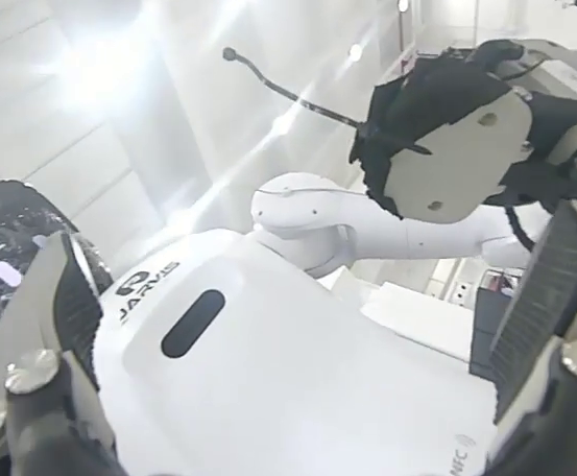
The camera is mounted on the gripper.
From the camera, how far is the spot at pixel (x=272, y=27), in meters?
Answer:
It's 4.840 meters away.
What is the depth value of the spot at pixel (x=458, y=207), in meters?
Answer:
Roughly 0.167 meters from the viewpoint.
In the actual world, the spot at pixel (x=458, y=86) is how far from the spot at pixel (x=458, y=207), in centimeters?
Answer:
I get 4.9 centimeters.
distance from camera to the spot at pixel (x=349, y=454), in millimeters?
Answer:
Depth: 325 millimeters.
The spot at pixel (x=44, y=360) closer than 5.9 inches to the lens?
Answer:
Yes.
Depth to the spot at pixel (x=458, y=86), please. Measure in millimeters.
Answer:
I'd estimate 134 millimeters.
